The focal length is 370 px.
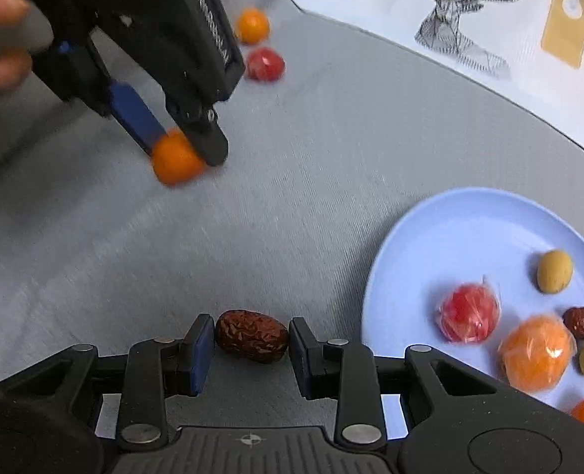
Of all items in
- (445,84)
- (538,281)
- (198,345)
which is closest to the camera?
(198,345)

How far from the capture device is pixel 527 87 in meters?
0.347

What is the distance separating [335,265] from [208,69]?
125 millimetres

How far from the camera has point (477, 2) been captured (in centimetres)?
36.5

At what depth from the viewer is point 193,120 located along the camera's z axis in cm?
16.8

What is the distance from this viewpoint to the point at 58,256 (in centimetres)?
19.5

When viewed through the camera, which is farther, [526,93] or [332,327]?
[526,93]

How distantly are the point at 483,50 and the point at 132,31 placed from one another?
415 millimetres

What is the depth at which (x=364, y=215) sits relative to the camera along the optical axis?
229 mm

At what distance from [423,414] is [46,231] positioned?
232 millimetres

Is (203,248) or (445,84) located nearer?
(203,248)

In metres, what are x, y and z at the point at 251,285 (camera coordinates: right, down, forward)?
(-0.021, 0.025, 0.196)

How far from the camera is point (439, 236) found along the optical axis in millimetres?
211

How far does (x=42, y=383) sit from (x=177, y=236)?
14.6 cm

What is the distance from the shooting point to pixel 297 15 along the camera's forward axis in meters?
0.382

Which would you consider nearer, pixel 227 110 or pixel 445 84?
pixel 227 110

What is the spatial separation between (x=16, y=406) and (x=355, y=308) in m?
0.166

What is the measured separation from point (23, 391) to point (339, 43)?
0.392 m

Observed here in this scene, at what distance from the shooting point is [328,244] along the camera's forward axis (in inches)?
8.45

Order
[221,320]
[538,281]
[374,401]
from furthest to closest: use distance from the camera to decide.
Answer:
[538,281], [221,320], [374,401]

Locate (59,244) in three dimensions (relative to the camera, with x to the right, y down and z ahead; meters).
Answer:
(-0.143, 0.005, 0.199)

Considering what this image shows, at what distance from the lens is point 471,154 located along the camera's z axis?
0.275 meters

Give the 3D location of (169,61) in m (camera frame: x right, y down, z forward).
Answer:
(-0.046, -0.068, 0.127)
